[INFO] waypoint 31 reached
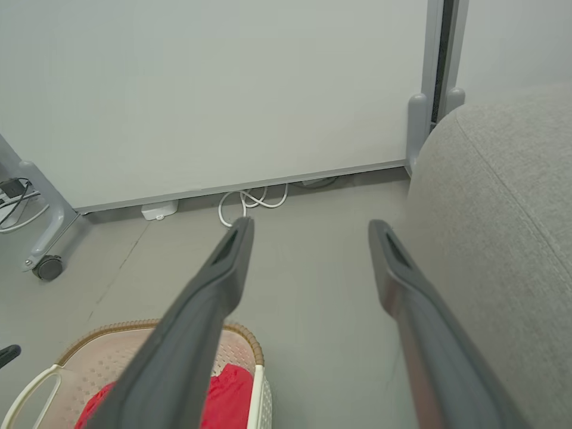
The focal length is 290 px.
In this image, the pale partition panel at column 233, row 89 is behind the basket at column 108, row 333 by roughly 18.7 cm.
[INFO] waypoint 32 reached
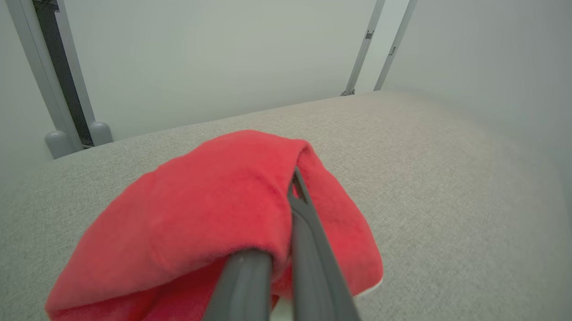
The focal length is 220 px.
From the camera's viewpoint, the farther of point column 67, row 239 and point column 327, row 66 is point column 327, row 66.
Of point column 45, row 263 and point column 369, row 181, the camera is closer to point column 45, row 263.
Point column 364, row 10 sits 86.5 cm from the camera.
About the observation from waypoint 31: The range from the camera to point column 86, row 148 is 72.5 cm.
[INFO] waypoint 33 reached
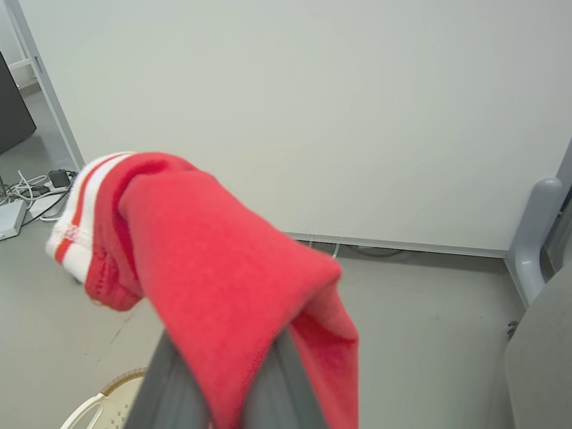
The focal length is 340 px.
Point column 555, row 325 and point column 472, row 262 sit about 44.0 cm from each other.
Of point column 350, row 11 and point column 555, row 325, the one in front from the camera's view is point column 555, row 325.
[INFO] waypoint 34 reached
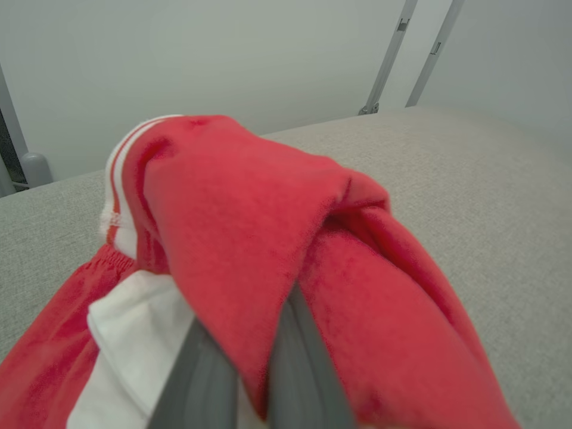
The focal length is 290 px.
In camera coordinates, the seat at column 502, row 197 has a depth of 35.7 cm.
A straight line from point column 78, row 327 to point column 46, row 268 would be 8.1 cm long.
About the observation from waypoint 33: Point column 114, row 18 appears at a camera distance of 58.2 cm.
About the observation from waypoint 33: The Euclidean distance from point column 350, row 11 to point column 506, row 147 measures 33.5 cm.
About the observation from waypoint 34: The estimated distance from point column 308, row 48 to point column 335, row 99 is 23.6 cm.
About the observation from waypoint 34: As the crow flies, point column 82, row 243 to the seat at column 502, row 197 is 43.2 cm.
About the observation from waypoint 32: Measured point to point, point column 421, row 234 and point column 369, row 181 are 7.8 cm apart.
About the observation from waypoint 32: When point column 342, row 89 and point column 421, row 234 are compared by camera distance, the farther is point column 342, row 89.
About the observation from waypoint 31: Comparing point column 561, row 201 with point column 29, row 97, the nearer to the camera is point column 561, row 201.
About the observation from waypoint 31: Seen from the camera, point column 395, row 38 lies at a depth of 52.9 cm.
